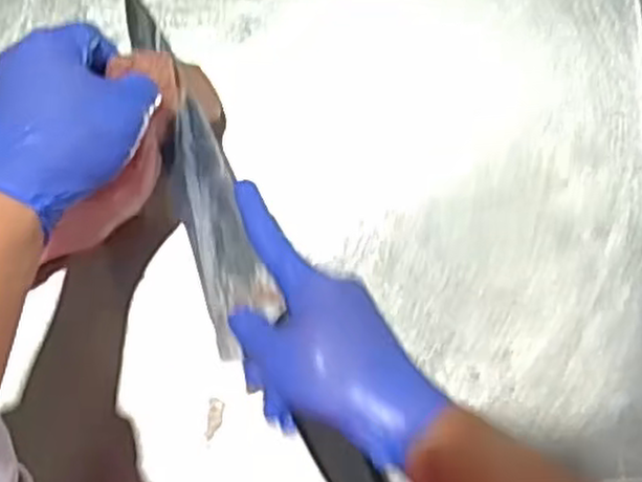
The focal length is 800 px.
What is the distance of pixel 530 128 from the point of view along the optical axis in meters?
0.558

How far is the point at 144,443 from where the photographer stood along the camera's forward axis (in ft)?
1.768

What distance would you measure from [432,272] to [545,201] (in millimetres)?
91

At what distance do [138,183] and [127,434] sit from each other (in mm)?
172

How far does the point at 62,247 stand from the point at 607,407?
370 millimetres

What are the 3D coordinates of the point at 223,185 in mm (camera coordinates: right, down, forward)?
(-59, -33, 484)

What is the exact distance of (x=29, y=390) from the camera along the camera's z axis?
1.734 feet

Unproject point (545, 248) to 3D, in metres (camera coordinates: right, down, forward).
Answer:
(0.152, 0.005, 0.549)

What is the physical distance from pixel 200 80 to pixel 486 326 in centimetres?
25.6

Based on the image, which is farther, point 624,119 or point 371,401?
point 624,119

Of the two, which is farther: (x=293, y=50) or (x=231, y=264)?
(x=293, y=50)

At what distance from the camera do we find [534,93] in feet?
1.828

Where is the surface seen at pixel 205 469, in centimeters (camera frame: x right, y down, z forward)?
(-7.7, 15.3, 53.5)

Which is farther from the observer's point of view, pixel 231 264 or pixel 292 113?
pixel 292 113

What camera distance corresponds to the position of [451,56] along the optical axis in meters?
0.559

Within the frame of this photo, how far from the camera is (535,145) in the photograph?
21.95 inches

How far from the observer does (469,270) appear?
1.817ft

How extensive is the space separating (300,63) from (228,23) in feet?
0.186

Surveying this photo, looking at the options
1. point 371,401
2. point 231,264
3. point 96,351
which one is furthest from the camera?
point 96,351

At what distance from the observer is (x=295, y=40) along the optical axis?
0.560 metres

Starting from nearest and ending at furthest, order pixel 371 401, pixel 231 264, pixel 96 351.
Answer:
1. pixel 371 401
2. pixel 231 264
3. pixel 96 351

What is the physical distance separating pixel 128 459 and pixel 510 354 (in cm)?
26.8

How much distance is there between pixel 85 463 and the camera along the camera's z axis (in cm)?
53.1
